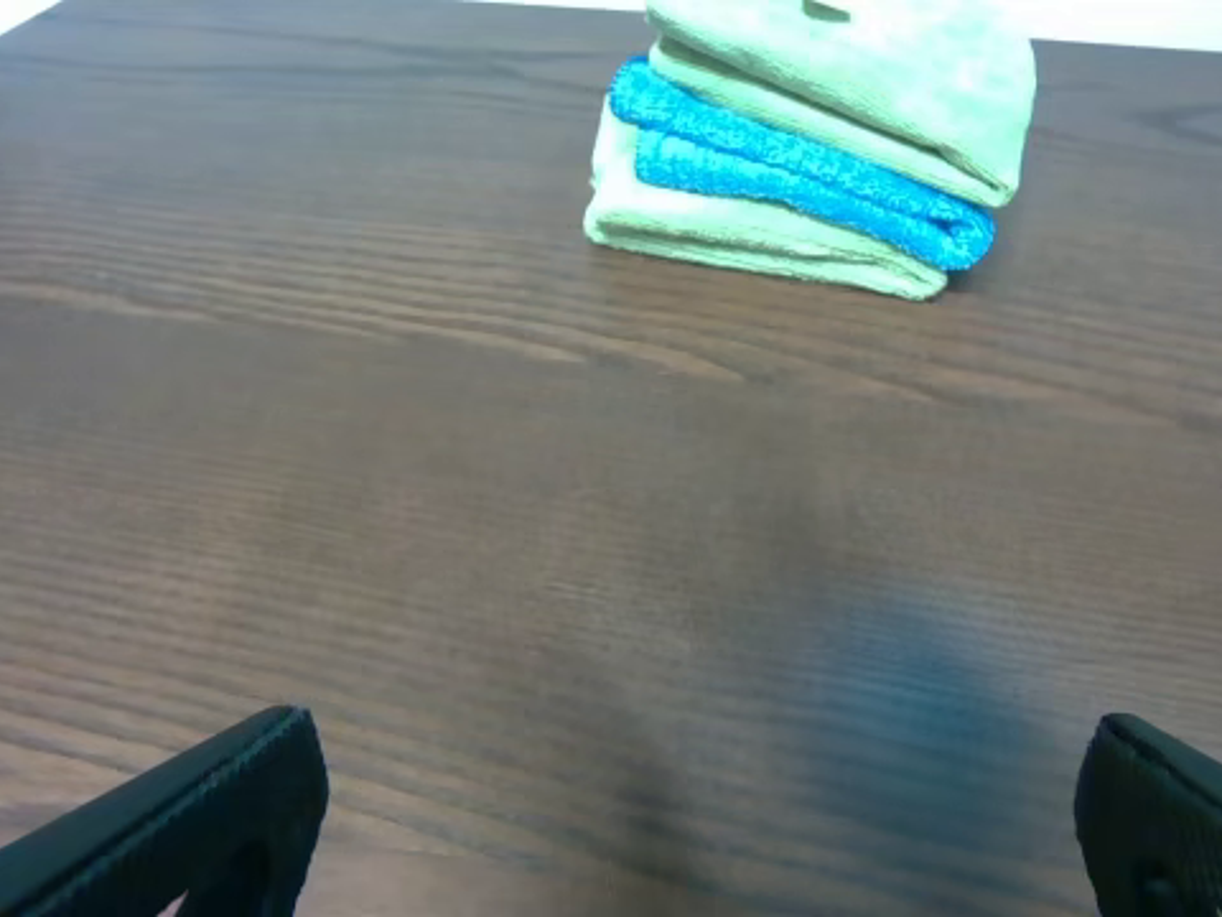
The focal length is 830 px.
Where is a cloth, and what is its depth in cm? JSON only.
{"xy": [899, 80], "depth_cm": 30.3}
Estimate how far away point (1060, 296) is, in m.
0.351
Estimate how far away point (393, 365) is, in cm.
32.4
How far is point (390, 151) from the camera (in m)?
0.434
